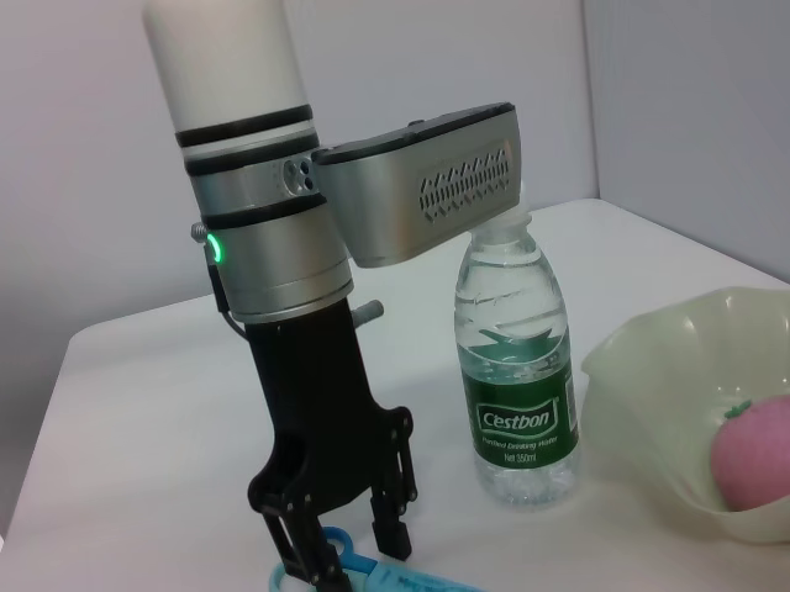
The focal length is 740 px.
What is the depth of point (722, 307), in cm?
47.1
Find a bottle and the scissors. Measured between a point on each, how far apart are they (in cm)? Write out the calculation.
Bottle: pixel (511, 317), depth ≈ 37.0 cm
Scissors: pixel (363, 567), depth ≈ 38.3 cm
Gap across the image ≈ 14.8 cm
Depth gap = 38.3 - 37.0 = 1.3 cm
Distance = √(gap across the image² + depth gap²) = √(14.8² + 1.3²) = 14.9 cm
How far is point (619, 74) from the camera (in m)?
0.754
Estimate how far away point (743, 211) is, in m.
0.632
